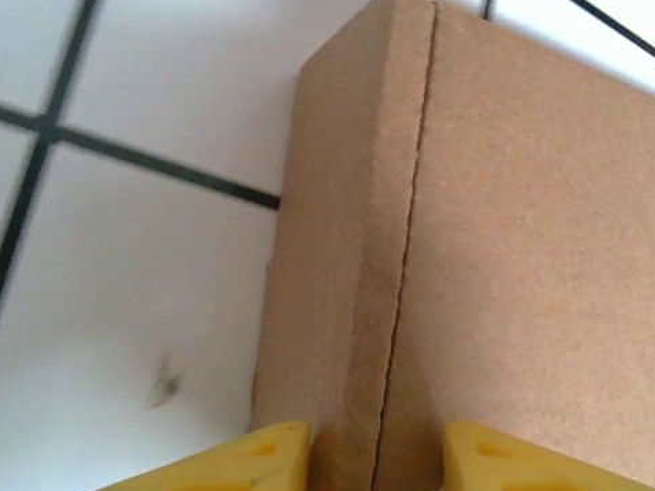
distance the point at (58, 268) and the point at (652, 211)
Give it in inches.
5.1 in.
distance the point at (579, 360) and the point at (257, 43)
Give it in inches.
4.1 in.
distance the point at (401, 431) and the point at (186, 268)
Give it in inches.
2.5 in.
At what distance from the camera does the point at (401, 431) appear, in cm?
8.6 cm.
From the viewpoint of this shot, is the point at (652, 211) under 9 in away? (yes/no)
Yes.
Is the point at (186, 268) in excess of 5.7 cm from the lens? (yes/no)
Yes.
